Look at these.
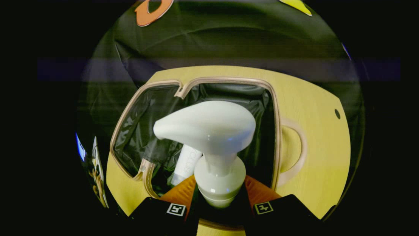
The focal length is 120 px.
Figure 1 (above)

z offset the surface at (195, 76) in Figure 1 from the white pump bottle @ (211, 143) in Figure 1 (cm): 38
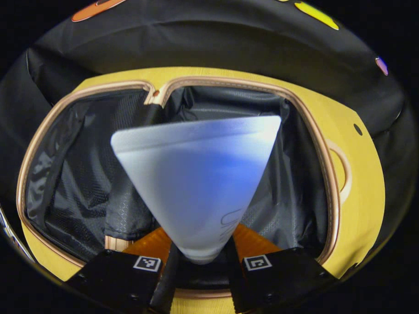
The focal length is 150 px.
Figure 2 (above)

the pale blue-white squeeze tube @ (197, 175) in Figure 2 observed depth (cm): 5
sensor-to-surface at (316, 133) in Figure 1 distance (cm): 24
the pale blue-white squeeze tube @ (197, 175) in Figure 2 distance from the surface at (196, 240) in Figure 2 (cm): 6
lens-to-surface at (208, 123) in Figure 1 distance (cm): 7
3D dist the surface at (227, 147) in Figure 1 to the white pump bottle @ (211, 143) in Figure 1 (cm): 1
